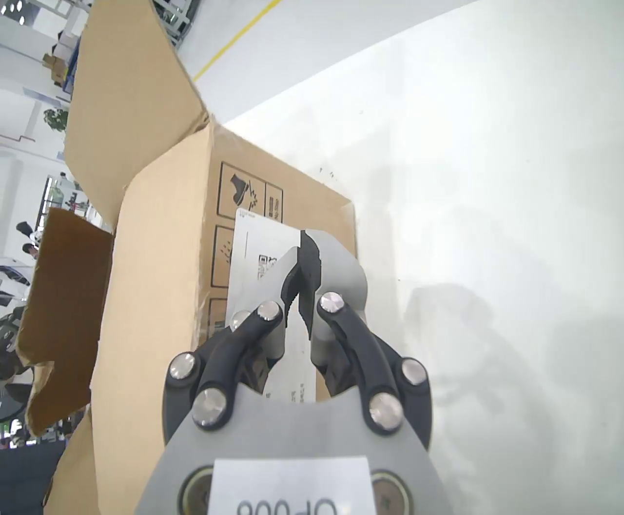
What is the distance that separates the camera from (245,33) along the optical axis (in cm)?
203.9

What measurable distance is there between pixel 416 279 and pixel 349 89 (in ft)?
0.764

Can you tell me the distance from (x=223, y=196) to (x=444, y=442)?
8.80 inches

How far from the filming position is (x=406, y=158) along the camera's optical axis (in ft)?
0.689

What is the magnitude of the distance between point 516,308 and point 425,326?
61 millimetres

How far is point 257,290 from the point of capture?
0.094 m

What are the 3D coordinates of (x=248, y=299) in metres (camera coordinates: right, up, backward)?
(-0.022, -0.020, -0.090)

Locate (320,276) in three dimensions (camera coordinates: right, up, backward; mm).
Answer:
(6, -11, -92)

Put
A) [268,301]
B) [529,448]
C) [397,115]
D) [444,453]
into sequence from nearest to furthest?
[268,301]
[529,448]
[444,453]
[397,115]

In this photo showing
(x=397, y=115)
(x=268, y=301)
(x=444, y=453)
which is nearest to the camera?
(x=268, y=301)

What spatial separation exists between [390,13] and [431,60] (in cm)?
127.5

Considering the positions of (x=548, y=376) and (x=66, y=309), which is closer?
(x=548, y=376)

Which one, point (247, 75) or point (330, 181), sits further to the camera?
point (247, 75)

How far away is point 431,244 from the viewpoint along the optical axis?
0.184 metres

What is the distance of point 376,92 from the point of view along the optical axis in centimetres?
24.3

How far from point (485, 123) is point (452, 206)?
0.068 meters

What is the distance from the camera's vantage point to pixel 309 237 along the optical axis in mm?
113

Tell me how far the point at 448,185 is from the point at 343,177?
0.108m

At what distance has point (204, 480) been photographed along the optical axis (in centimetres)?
4.4

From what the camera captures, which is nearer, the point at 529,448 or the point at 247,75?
the point at 529,448

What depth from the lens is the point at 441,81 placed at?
19.6 centimetres

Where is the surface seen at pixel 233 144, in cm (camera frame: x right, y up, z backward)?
(-4.3, 6.2, -13.7)

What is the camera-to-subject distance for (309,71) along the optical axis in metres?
1.335
